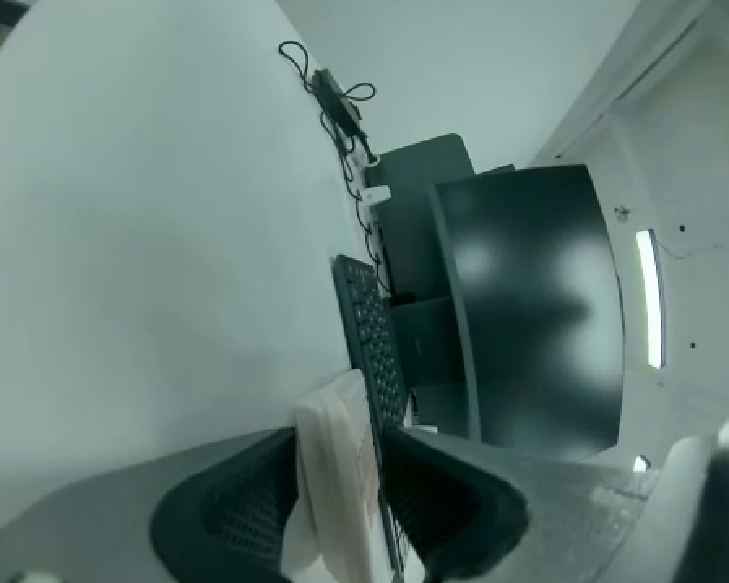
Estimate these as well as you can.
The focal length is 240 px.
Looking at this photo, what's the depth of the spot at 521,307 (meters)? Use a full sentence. The z-distance from the camera to the spot at 521,307 is 0.340 m.
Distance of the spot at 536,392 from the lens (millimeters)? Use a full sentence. The range from the camera to the spot at 536,392 is 331 mm.
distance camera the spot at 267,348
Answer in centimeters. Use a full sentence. From the lens, the spot at 267,348 is about 11.0 cm away.
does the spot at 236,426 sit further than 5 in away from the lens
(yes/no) no
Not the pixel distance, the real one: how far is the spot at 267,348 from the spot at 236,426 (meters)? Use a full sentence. The 3D distance between the spot at 267,348 and the spot at 236,426 comes to 0.040 m.
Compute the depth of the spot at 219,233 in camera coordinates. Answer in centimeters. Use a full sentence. The estimated depth of the spot at 219,233 from the camera is 9.5 cm.
